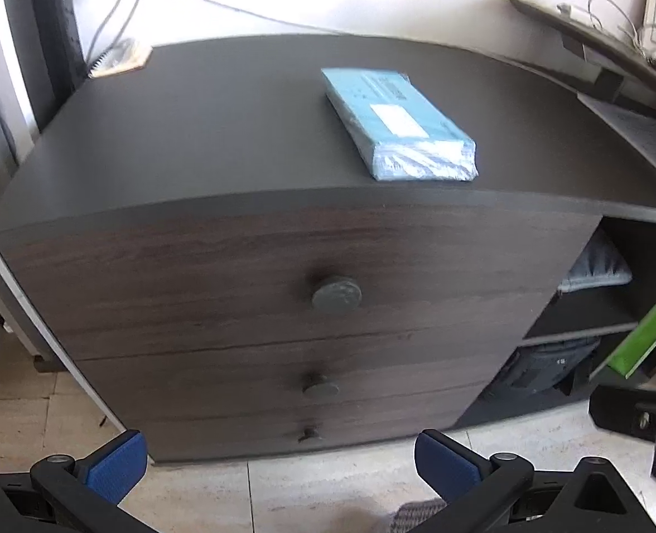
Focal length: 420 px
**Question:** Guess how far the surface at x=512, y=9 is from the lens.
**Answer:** around 570mm

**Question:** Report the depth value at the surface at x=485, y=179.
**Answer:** around 314mm

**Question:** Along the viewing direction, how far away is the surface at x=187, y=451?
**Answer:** around 603mm

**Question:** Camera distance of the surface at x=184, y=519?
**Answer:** around 583mm

